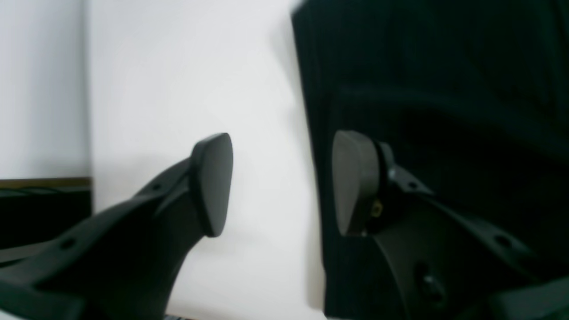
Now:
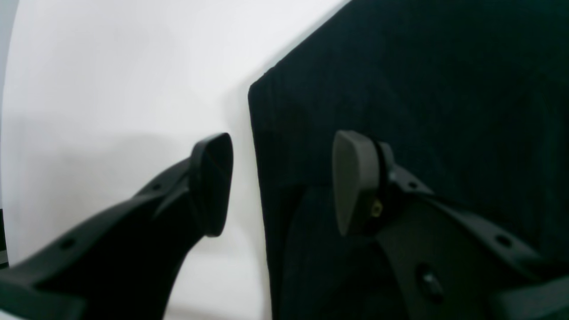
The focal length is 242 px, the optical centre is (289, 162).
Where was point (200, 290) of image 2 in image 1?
[253, 192]
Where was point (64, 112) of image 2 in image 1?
[143, 64]
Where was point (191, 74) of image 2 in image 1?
[243, 16]
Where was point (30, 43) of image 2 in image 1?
[116, 15]
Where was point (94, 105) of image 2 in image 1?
[166, 54]
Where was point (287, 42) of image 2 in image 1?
out of view
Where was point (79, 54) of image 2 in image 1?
[154, 17]
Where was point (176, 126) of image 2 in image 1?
[232, 59]
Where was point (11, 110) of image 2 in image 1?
[102, 70]
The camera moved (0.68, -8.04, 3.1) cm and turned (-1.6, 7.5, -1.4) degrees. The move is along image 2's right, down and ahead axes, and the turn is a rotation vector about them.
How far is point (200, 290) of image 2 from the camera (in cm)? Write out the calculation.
Same point in image 1: (253, 192)
Lens distortion: small
With the camera's turn undone = (253, 192) rotated by (1.6, -7.5, 1.4) degrees = (219, 185)
Parallax in y = 185 - 290 = -105 px
Pixels from centre = 185 - 162 = 23 px
Depth = (focal length · move down - pixels from centre · move ahead) / parallax = (242 · (-8.04) - 23 · 3.1) / (-105) = (-1945.68 - 71.3) / (-105) = -2016.98 / (-105) = 19.2 cm
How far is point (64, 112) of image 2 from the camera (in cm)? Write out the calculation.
Same point in image 1: (143, 64)
Lens distortion: small
With the camera's turn undone = (143, 64) rotated by (1.6, -7.5, 1.4) degrees = (96, 42)
Parallax in y = 42 - 112 = -70 px
Pixels from centre = 42 - 162 = -120 px
Depth = (focal length · move down - pixels from centre · move ahead) / parallax = (242 · (-8.04) - (-120) · 3.1) / (-70) = (-1945.68 - (-372)) / (-70) = -1573.68 / (-70) = 22.5 cm
